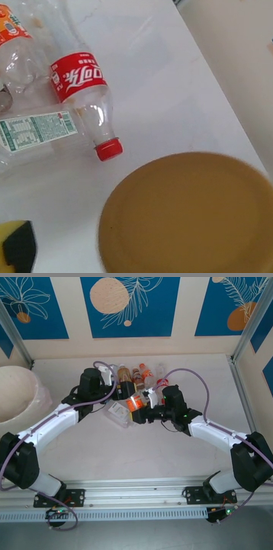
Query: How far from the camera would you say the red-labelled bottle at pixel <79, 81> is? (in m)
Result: 0.340 m
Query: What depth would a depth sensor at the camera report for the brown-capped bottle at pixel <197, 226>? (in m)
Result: 0.071 m
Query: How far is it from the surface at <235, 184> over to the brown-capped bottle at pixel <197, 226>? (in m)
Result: 0.015 m
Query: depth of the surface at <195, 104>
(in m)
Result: 0.571 m
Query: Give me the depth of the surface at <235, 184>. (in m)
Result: 0.075 m
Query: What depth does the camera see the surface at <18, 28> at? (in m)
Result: 0.315 m
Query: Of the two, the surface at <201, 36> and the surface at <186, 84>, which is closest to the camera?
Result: The surface at <186, 84>
